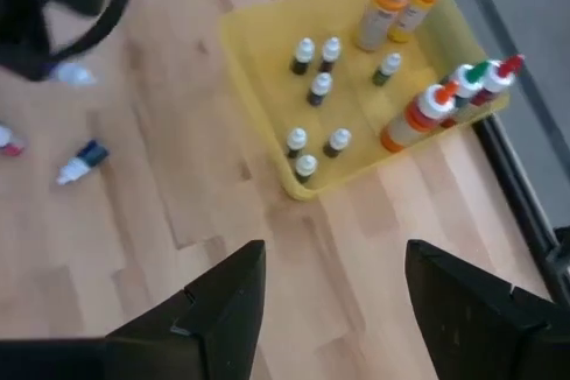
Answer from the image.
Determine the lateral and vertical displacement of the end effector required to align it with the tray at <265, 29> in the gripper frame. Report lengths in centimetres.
To center the tray at <265, 29> on the tool axis, the gripper moves 5 centimetres to the left and 8 centimetres up.

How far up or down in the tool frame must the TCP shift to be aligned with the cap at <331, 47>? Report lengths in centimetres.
The up/down move of the end effector in its own frame that lines it up with the cap at <331, 47> is 6 centimetres up.

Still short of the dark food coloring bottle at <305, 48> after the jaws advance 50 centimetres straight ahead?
no

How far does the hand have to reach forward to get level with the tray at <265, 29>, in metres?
0.32 metres ahead.

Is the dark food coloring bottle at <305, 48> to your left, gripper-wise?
yes

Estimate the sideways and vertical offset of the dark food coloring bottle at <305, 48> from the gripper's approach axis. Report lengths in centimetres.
Move 1 centimetre to the left and 6 centimetres up.

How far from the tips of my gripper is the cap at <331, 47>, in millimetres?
It's 329 millimetres.

